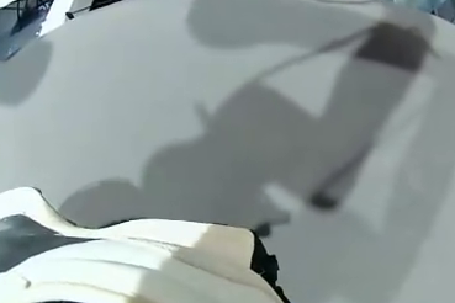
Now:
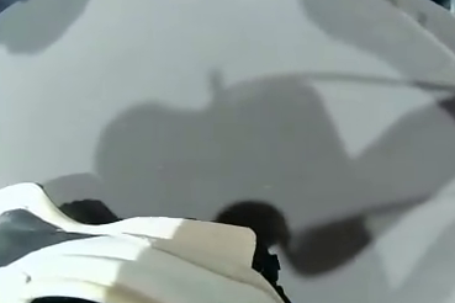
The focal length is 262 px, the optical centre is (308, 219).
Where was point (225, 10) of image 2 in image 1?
[135, 52]
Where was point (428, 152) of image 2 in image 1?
[310, 120]
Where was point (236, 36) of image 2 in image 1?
[142, 69]
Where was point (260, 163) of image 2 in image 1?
[160, 156]
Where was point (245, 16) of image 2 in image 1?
[148, 52]
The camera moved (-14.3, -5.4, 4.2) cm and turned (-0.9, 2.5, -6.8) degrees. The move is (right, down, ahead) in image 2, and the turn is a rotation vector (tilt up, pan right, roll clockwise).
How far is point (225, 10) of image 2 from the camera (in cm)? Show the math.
In image 1: (135, 52)
Lens distortion: too large to triangulate
Depth ≈ 20.0 cm
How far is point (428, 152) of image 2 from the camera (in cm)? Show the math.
In image 1: (310, 120)
Lens distortion: too large to triangulate
Depth ≈ 29.0 cm
